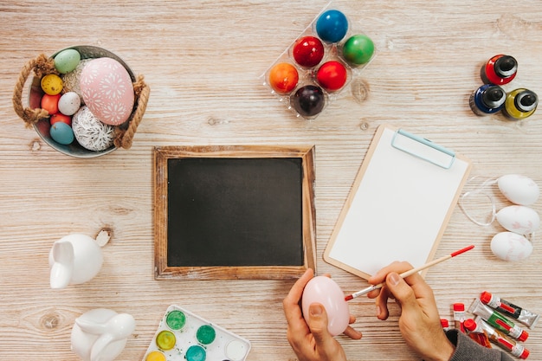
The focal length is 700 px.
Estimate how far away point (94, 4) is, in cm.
102.5
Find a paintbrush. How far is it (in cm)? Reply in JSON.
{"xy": [409, 273], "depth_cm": 97.9}
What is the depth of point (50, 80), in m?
0.94
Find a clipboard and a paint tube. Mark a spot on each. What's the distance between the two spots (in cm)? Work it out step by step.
Clipboard: pixel (396, 203), depth ≈ 103.4 cm
Paint tube: pixel (510, 309), depth ≈ 102.7 cm
Offset across the image ≈ 22.8 cm
Depth offset = 103.4 − 102.7 = 0.7 cm
Total distance = √(offset across the image² + depth offset²) = √(22.8² + 0.7²) = 22.8 cm
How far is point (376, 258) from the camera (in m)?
1.03
